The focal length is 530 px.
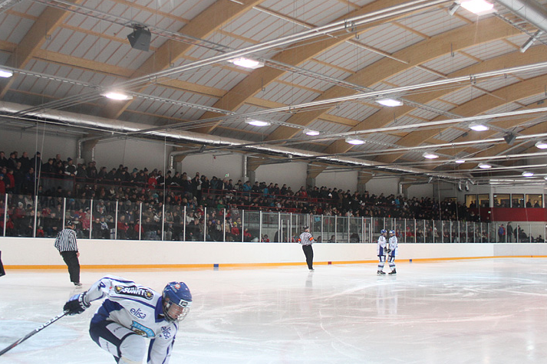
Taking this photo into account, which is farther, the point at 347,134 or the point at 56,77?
the point at 347,134

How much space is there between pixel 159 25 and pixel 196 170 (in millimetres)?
11050

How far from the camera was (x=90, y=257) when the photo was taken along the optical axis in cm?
1442

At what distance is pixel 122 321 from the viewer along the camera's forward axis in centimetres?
346

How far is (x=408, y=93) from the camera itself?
18551 millimetres

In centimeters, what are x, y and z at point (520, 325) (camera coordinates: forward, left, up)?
(719, -326, -190)

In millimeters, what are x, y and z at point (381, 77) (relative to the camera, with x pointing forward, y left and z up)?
(19700, -3936, 3834)

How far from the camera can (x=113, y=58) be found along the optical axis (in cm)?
1648

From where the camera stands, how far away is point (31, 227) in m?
13.5

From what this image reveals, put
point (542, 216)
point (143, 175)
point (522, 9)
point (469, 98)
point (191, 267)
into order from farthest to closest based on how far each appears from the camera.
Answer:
point (542, 216) > point (469, 98) > point (143, 175) > point (191, 267) > point (522, 9)

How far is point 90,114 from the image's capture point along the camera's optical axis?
1976 centimetres

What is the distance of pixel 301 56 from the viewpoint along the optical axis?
1709 cm

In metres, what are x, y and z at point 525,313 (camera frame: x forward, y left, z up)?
(8.40, -3.89, -2.02)

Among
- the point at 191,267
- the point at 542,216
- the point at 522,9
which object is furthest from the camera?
the point at 542,216

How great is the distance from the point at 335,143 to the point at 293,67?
12.0 m

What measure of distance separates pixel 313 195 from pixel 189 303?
25078 millimetres

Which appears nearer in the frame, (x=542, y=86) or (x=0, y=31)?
(x=0, y=31)

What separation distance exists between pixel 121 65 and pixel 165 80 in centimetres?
170

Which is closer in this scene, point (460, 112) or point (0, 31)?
point (0, 31)

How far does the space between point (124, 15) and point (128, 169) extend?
31.0 ft

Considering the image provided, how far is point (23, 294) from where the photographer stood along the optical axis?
8.74 metres

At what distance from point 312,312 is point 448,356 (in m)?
2.98

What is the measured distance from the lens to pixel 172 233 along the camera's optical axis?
16.4 meters
